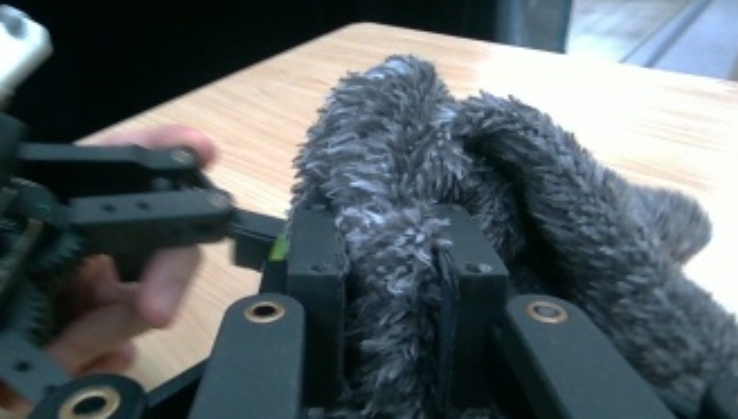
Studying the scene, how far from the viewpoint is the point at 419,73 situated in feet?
0.417

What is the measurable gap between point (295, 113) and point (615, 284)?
40.0 centimetres

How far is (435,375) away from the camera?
0.086m

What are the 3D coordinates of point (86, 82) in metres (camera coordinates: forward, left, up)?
(0.946, 0.572, 0.258)

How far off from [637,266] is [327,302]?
75 millimetres

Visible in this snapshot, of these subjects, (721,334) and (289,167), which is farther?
(289,167)

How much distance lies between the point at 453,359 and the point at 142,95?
3.736 ft

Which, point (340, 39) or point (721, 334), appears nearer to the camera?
point (721, 334)

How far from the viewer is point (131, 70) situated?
102.1 centimetres

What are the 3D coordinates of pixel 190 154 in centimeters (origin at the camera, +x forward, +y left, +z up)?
(16.6, 6.2, 1.9)

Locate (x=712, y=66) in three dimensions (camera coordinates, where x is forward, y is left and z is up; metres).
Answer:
(1.872, -1.257, 0.527)

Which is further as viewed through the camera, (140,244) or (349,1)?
(349,1)

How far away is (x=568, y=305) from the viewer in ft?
0.246

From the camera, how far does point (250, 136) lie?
44.6 centimetres

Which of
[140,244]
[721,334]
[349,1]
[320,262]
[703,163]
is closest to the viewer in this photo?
[320,262]

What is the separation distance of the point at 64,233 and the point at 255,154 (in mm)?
285

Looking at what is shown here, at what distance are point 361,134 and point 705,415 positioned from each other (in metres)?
0.076

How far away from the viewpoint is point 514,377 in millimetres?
69

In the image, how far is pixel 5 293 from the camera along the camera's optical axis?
124 mm

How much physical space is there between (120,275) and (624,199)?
156mm

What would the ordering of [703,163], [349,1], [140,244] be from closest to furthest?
[140,244]
[703,163]
[349,1]

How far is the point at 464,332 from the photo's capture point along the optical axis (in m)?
0.079

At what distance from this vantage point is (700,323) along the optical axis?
11.0cm
